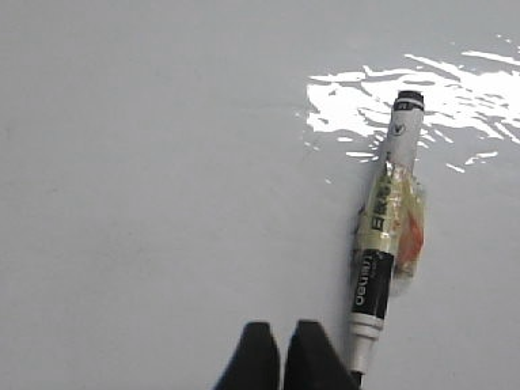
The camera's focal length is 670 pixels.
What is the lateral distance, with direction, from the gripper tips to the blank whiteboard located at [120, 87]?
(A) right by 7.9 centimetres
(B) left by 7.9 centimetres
(B)
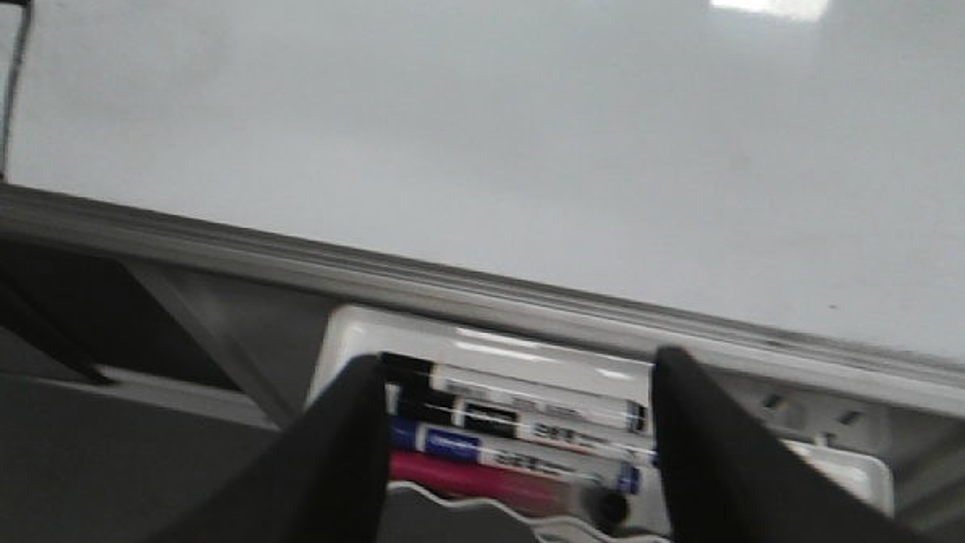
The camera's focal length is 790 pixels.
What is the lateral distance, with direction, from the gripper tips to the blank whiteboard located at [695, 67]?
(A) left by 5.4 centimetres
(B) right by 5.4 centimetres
(B)
